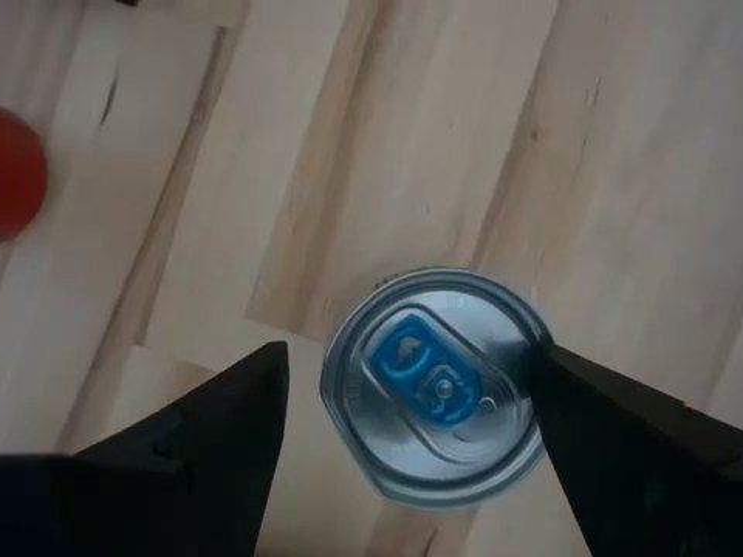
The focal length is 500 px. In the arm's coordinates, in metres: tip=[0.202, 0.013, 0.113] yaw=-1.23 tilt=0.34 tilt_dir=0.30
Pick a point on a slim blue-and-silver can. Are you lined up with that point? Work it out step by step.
Slim blue-and-silver can: pixel (437, 386)
Going straight down, the gripper lands at: (419, 368)
Error right in the picture ~ 0.004 m
Error up in the picture ~ -0.004 m
Picture right, in the arm's axes = (cos(yaw), sin(yaw)) = (cos(-1.23), sin(-1.23)) = (0.334, -0.942)
Picture up, in the arm's axes = (-sin(yaw), cos(yaw)) = (0.942, 0.334)
Move = error right * picture right + error up * picture up = 0.004 * (0.334, -0.942) + (-0.004) * (0.942, 0.334) = (-0.002, -0.005) m
New position = tip + move = (0.202, 0.013) + (-0.002, -0.005) = (0.200, 0.008) m
Length of the move = sqrt((-0.002)**2 + (-0.005)**2) = 0.005 m
Lined up (within 0.02 m)? 0.005 < 0.02, so yes
